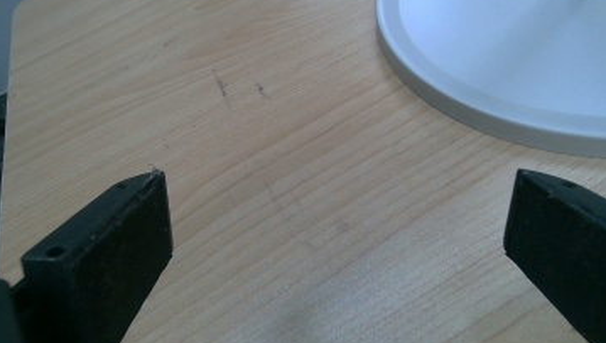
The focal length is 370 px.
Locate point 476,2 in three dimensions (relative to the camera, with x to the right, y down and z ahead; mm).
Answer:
(95, -92, 199)

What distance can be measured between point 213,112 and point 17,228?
0.416ft

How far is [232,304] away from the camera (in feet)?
0.50

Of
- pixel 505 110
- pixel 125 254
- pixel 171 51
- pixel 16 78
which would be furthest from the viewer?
pixel 16 78

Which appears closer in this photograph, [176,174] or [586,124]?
[586,124]

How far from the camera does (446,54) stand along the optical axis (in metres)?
0.18

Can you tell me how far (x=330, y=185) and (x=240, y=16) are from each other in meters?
0.16

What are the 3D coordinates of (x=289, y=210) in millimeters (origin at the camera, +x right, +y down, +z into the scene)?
(-6, 18, 169)

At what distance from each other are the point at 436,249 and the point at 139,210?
0.367 ft

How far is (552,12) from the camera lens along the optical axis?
0.600 ft

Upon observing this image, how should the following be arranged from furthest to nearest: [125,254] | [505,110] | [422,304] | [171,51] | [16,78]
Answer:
[16,78]
[171,51]
[505,110]
[422,304]
[125,254]

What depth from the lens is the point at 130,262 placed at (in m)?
0.08

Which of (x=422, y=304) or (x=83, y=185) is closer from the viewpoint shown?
(x=422, y=304)

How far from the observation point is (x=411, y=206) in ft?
0.52

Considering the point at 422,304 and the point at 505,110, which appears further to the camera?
the point at 505,110

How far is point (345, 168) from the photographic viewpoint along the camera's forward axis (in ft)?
0.57

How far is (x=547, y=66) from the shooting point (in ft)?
0.55

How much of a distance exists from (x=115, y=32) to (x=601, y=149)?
0.32 m

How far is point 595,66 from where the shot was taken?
161mm

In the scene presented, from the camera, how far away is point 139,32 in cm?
28.2

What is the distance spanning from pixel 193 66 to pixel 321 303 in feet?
0.58

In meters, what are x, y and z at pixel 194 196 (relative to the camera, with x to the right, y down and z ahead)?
(-0.055, 0.013, 0.186)

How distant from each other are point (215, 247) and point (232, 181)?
3.5 cm
